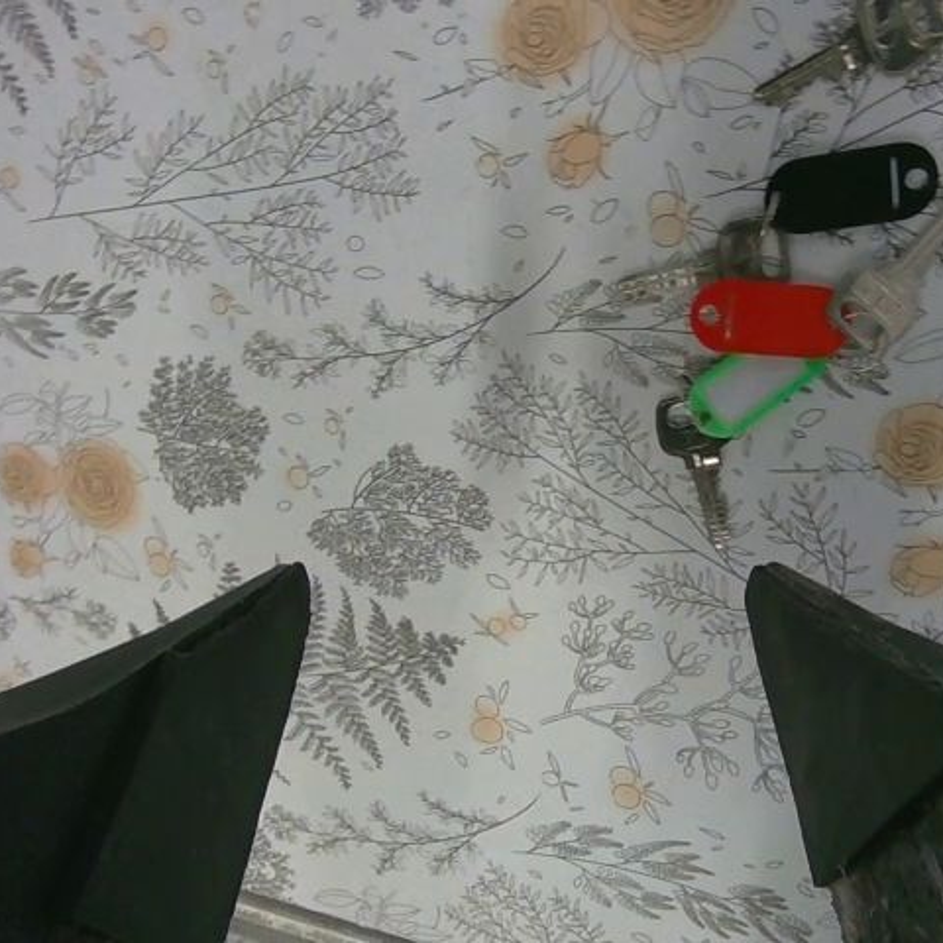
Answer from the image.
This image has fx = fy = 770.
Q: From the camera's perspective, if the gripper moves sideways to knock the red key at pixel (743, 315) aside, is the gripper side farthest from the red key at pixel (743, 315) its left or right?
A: Left
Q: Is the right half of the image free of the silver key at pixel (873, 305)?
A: No
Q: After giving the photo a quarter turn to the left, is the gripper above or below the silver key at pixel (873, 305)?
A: Below
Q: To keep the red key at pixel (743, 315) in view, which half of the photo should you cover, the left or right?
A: Left
